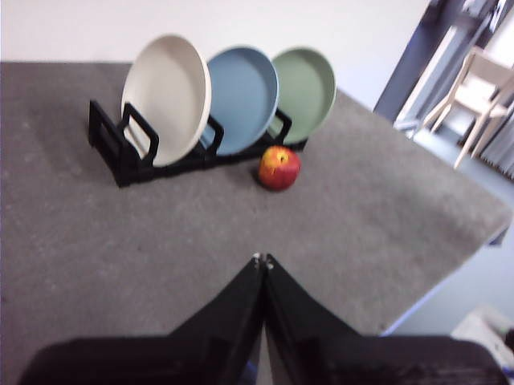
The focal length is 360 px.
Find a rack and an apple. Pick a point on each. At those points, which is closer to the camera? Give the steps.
Rack: pixel (129, 168), depth ≈ 53.6 cm
Apple: pixel (279, 168), depth ≈ 60.2 cm
Depths: 53.6 < 60.2
Closer to the camera: rack
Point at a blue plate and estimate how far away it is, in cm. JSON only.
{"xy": [243, 74], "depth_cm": 65.5}
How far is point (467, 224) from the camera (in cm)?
75.2
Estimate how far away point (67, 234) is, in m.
0.448
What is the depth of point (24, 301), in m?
0.371
